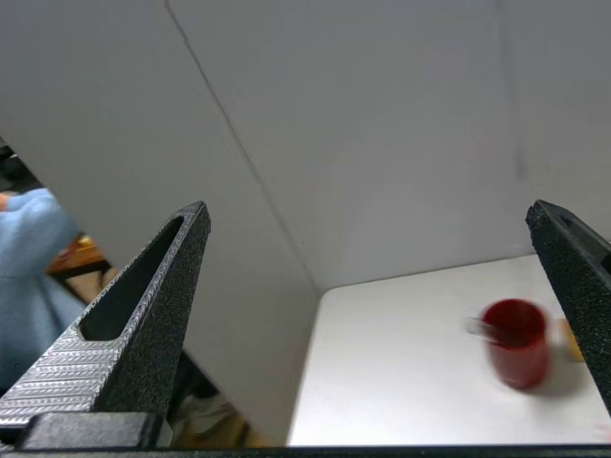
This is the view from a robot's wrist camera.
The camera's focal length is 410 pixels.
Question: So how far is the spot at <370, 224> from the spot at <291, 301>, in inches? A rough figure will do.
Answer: roughly 11 in

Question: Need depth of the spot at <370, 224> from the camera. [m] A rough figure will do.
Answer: roughly 0.71 m

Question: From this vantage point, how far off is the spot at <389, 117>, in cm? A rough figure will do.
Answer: roughly 59 cm

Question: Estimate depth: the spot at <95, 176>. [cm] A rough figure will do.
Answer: roughly 78 cm

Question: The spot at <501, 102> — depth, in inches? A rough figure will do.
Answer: roughly 21 in

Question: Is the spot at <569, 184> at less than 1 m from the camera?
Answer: yes

